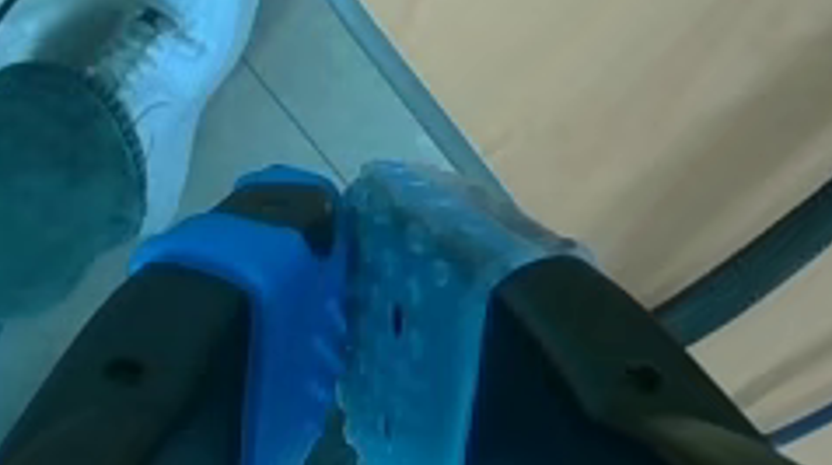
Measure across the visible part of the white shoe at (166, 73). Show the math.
Real size ≈ 8.9 cm
Edges: (106, 48), (210, 92)
Size in pixels = sqrt((210 - 106)^2 + (92 - 48)^2) = 113 px
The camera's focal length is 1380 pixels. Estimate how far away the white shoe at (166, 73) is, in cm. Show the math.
Distance = focal length * real size / size in pixels = 1380 * 8.9 / 113 = 108.7 cm
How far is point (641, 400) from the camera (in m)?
0.090
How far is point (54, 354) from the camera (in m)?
1.274
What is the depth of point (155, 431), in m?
0.085
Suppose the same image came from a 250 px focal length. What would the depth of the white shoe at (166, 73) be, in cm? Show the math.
Distance = focal length * real size / size in pixels = 250 * 8.9 / 113 = 19.7 cm
